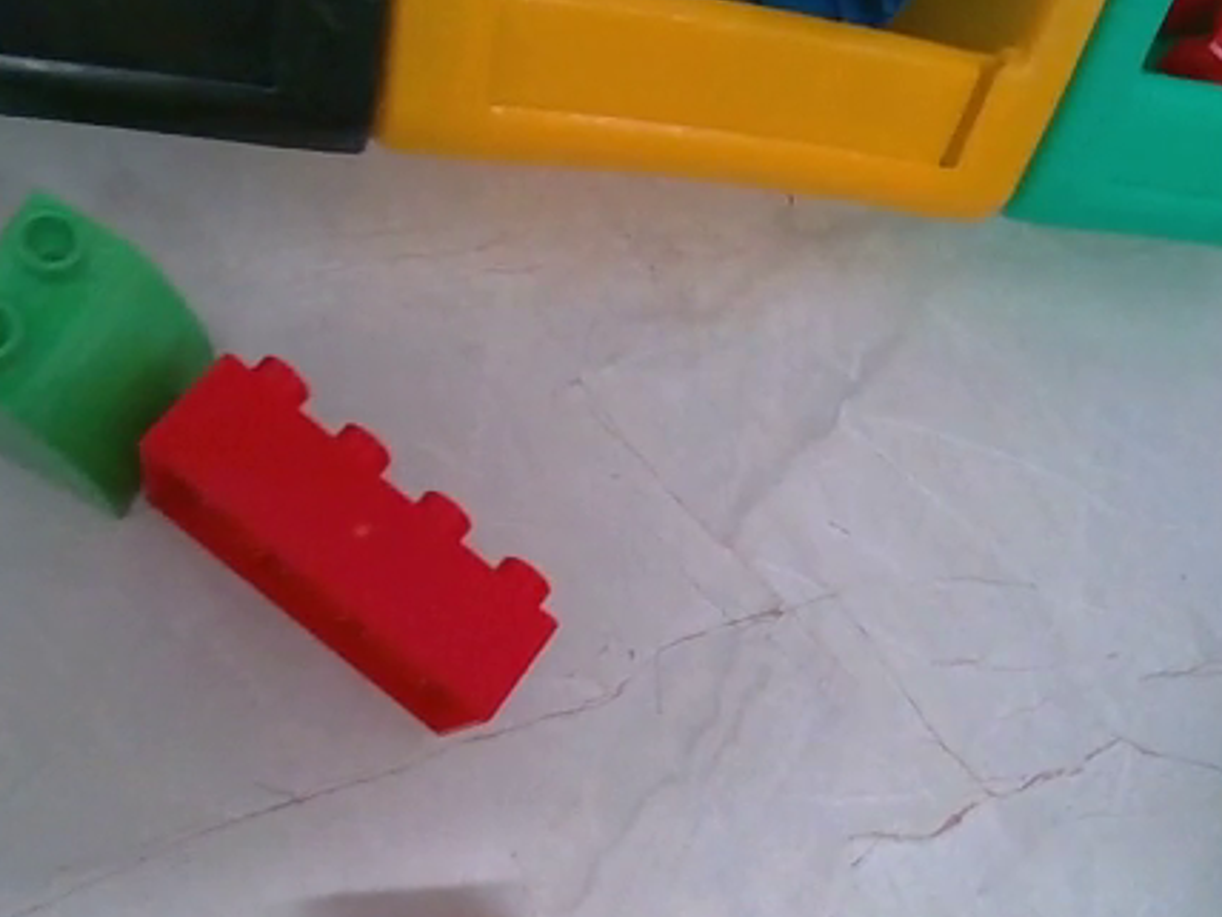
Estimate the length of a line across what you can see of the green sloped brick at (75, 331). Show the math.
Real span ≈ 3.7 cm
Opposite edges: (6, 453), (127, 243)
Span in the image = √((127 - 6)² + (453 - 243)²) = 242 px
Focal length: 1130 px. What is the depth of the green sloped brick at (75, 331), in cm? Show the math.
Distance = focal length · real span / span in the image = 1130 · 3.7 / 242 = 17.3 cm
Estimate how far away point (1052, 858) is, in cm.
22.3
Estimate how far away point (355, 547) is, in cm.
16.3
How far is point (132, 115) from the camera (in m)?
0.170
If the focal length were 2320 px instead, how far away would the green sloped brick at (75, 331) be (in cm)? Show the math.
Distance = focal length · real span / span in the image = 2320 · 3.7 / 242 = 35.5 cm
